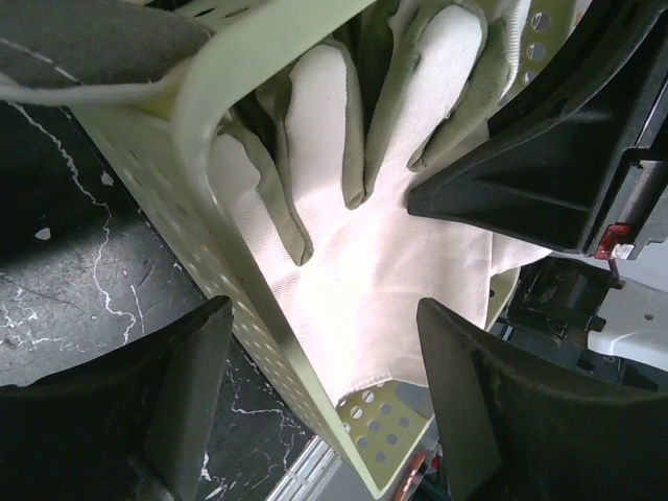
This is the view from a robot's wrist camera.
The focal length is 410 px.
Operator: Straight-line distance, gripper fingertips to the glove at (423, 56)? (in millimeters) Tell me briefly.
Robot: Approximately 96 mm.
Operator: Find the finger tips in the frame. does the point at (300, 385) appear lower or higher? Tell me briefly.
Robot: The point at (300, 385) is lower in the frame.
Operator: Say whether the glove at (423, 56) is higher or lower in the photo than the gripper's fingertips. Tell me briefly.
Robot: In the photo, the glove at (423, 56) appears higher than the gripper's fingertips.
